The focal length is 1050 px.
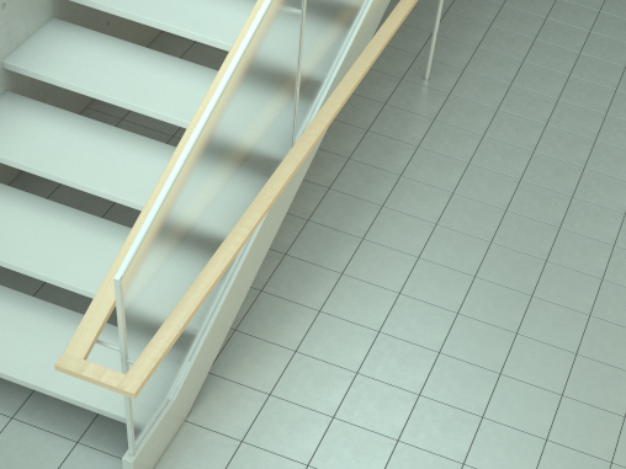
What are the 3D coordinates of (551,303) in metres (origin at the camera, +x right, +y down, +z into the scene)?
(1.27, 0.36, 5.64)

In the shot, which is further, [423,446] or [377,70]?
[377,70]

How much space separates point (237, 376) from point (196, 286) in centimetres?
95

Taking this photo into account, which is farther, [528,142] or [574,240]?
[528,142]

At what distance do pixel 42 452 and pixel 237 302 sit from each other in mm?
1139

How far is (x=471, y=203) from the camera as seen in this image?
624 cm

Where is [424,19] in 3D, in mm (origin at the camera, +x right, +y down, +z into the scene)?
(772, -1407, 7810)

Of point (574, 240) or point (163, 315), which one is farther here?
point (574, 240)

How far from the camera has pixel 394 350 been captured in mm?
5247

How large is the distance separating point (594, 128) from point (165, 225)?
12.5 feet

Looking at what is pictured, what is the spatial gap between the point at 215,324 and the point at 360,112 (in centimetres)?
244

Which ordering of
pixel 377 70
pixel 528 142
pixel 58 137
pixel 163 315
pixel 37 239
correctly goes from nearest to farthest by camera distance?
pixel 163 315
pixel 37 239
pixel 58 137
pixel 528 142
pixel 377 70

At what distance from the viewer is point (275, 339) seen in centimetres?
523

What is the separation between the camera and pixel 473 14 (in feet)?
26.0

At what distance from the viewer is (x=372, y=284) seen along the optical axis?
5.61 m

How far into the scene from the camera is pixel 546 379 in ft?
17.0

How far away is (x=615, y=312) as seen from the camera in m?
5.63

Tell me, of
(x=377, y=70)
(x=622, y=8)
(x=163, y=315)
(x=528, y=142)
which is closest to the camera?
(x=163, y=315)

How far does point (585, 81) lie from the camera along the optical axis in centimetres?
740

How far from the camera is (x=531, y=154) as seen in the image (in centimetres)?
669

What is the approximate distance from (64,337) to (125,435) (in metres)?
0.54

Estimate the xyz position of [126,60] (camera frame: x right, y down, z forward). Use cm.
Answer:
(-93, -83, 578)

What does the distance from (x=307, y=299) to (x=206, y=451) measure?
3.74 ft
